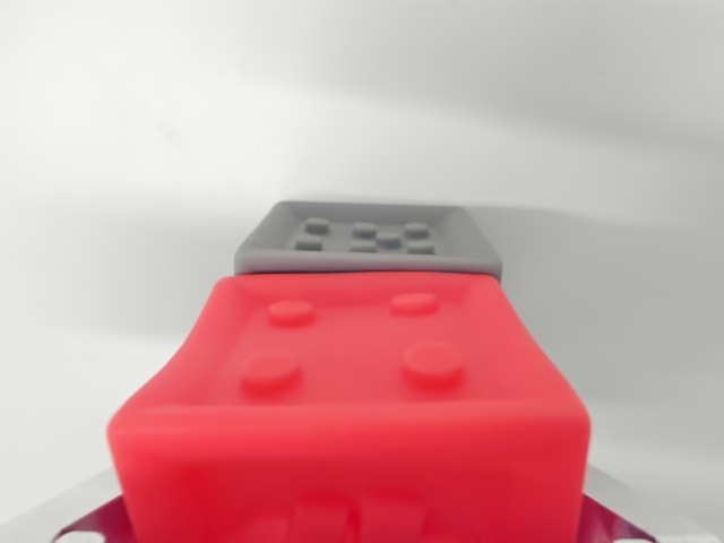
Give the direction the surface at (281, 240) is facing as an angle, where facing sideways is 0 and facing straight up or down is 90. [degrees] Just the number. 0
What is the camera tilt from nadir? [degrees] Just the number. 16
